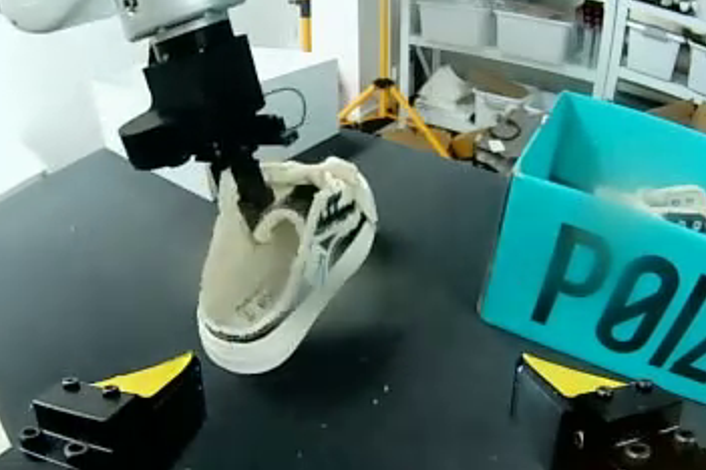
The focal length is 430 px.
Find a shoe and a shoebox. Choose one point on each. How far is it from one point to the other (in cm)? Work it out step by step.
Shoe: at (272, 276), depth ≈ 35.2 cm
Shoebox: at (576, 250), depth ≈ 29.3 cm
Gap in the image plane ≈ 23.9 cm
Depth gap = 35.2 − 29.3 = 5.9 cm
Total distance = √(gap in the image plane² + depth gap²) = √(23.9² + 5.9²) = 24.6 cm
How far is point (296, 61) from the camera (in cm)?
73.4
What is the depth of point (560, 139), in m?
0.521
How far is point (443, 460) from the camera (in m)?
0.265
